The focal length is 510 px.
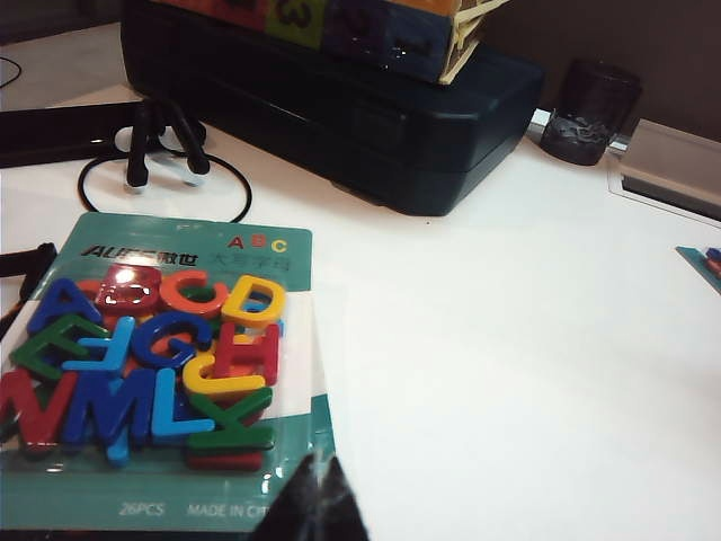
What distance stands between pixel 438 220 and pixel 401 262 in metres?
0.078

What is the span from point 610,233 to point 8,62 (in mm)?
620

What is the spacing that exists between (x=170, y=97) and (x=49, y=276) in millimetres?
302

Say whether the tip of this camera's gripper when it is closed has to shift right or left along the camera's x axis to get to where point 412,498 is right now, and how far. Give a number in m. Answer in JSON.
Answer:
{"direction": "right", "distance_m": 0.028}

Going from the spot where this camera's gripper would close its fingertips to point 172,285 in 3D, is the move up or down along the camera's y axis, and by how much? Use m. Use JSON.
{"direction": "up", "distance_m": 0.031}

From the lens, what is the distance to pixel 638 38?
1.911ft

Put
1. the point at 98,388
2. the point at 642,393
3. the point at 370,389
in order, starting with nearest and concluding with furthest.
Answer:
the point at 98,388
the point at 370,389
the point at 642,393

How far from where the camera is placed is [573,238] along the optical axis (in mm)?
450

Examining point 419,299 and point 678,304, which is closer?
point 419,299

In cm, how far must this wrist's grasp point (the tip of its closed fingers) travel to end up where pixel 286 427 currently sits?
11.7

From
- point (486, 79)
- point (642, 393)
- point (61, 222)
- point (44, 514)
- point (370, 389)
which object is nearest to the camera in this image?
point (44, 514)

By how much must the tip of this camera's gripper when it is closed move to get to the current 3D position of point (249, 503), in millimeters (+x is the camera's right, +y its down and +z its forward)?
(-33, 43, 85)

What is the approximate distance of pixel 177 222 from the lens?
0.296 m

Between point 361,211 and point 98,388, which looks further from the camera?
point 361,211

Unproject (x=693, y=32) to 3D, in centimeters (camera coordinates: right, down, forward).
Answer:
(35.5, -26.4, 56.1)

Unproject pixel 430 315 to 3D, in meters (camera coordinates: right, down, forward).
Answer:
(0.039, 0.028, 0.329)

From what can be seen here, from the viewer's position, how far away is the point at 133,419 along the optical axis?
0.185m

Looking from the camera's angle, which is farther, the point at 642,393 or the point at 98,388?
the point at 642,393

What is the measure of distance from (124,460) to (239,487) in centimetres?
4.0

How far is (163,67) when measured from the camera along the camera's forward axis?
1.559ft

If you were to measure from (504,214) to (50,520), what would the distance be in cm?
39.4

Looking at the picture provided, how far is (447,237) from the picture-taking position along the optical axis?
0.410 meters

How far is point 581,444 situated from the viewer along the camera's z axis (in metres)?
0.269

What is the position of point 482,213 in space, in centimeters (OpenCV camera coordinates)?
(10.0, -5.2, 45.4)

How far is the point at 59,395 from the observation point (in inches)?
7.27

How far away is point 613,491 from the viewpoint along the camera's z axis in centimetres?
24.9

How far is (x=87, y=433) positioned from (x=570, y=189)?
1.610 ft
